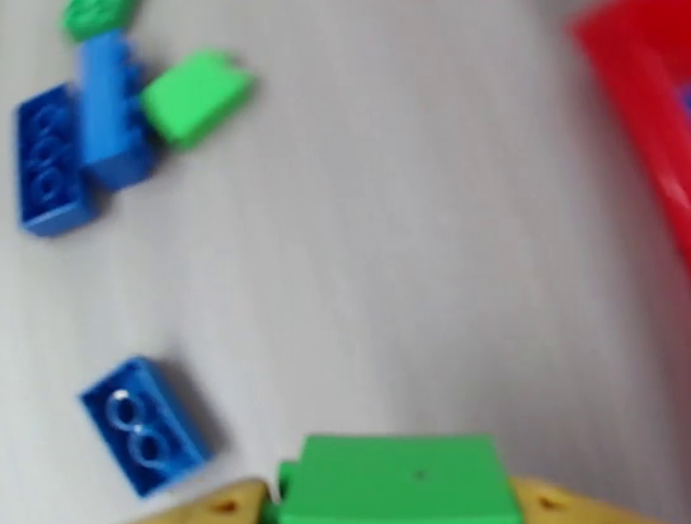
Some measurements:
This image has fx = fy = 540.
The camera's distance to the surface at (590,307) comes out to 213 mm.
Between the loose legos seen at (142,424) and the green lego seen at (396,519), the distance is 137 mm.
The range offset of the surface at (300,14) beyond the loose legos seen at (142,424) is 63 mm.
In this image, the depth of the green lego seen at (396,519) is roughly 72 mm.
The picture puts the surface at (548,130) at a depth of 231 mm.
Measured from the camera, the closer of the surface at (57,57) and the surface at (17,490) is the surface at (17,490).
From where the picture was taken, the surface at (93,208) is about 212 mm away.
